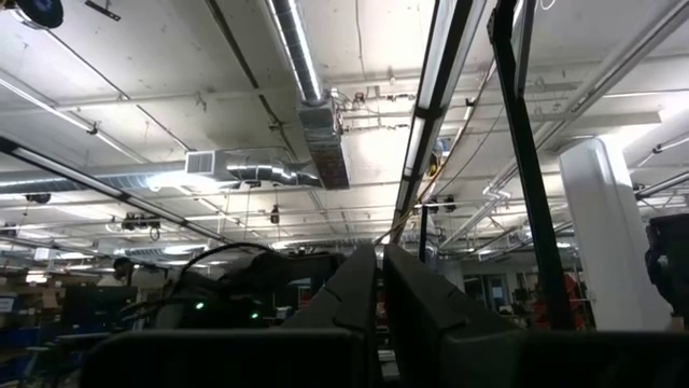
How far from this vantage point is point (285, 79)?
7.319 ft

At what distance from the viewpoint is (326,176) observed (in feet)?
7.711

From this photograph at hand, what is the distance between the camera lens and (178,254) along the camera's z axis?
163.81 inches

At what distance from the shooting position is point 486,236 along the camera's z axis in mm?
4077

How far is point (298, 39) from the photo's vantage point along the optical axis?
4.856ft

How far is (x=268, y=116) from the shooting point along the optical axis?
2561mm

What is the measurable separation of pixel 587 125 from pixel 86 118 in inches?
150.11

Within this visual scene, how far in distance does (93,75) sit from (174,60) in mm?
563

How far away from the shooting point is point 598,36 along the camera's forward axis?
6.646ft

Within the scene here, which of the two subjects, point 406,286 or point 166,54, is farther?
point 166,54

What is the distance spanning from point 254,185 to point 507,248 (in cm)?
293.1

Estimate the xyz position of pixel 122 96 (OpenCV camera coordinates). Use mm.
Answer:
(-1509, -679, 2313)

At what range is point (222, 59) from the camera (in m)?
2.069

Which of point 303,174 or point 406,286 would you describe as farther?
point 303,174

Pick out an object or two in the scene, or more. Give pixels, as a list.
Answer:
- ceiling strip lights (431, 98)

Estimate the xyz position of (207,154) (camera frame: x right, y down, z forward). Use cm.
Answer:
(-106.3, -32.8, 263.6)

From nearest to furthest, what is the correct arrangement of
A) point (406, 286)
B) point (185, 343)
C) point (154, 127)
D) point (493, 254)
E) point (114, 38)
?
point (185, 343)
point (406, 286)
point (114, 38)
point (154, 127)
point (493, 254)

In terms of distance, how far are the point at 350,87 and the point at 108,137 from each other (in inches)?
76.81
